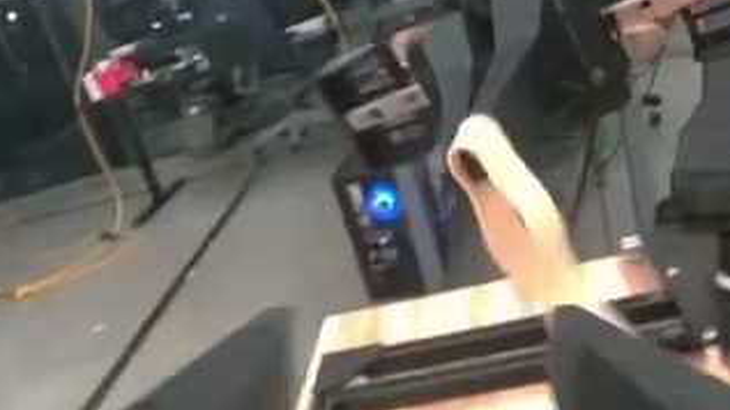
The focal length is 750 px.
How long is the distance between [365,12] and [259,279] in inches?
80.21

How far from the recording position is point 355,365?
0.686 m

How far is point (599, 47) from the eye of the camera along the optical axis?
26.6cm

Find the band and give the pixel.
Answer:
(510, 213)

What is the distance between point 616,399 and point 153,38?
4.970m

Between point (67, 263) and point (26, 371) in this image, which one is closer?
point (26, 371)

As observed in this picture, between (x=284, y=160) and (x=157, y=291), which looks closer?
(x=157, y=291)

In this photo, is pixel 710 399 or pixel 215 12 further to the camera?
pixel 215 12

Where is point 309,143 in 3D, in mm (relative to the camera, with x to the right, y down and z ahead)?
(-375, -411, 5046)

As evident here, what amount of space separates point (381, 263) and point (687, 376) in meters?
2.479

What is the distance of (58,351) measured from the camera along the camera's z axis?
3203 mm

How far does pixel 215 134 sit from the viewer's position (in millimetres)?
5113

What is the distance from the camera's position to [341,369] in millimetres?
684

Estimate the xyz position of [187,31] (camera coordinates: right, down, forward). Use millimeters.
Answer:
(-1115, -1091, 4679)

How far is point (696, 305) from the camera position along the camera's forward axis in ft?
1.975

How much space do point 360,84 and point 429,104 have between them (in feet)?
0.121

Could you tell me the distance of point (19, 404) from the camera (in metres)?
2.859

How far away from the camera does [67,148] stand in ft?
16.831
